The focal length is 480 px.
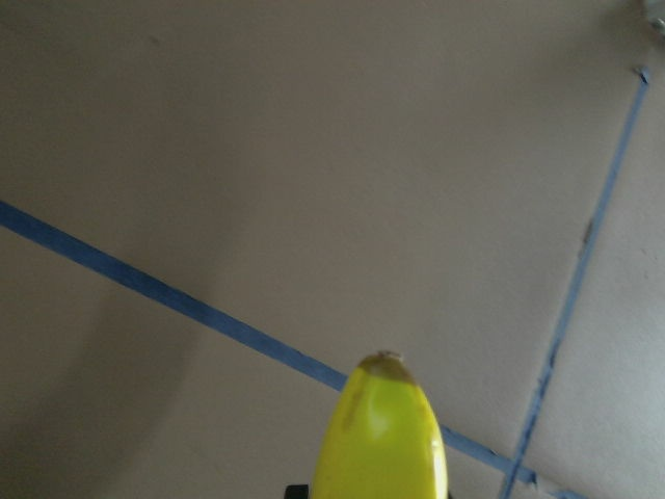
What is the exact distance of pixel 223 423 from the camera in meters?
0.26

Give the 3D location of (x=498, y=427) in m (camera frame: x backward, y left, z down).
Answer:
(-0.336, -0.115, 0.122)

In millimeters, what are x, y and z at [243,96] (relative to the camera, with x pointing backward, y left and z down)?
(-265, 49, -85)

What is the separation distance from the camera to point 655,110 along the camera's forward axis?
16.19 inches

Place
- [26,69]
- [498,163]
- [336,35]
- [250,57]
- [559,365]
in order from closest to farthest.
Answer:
[26,69]
[250,57]
[336,35]
[498,163]
[559,365]

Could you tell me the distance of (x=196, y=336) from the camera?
25.3 centimetres

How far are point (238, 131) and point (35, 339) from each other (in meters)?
0.14

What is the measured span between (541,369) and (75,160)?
32.9cm

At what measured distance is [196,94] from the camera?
10.01 inches

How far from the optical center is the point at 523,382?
0.35 meters

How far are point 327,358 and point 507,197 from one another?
6.77 inches

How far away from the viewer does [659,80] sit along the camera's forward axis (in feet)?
1.36

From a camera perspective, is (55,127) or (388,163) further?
(388,163)

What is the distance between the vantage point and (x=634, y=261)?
15.66 inches

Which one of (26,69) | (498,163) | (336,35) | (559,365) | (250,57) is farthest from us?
(559,365)

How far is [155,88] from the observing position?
246 mm

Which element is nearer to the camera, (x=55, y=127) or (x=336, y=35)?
(x=55, y=127)

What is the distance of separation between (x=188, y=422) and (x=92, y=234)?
107mm

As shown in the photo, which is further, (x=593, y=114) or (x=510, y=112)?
(x=593, y=114)

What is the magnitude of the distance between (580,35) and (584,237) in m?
0.16

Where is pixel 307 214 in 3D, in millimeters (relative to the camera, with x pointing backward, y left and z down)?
(-279, 15, -22)

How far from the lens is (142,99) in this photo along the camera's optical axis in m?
0.24

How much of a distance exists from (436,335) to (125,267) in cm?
19.3
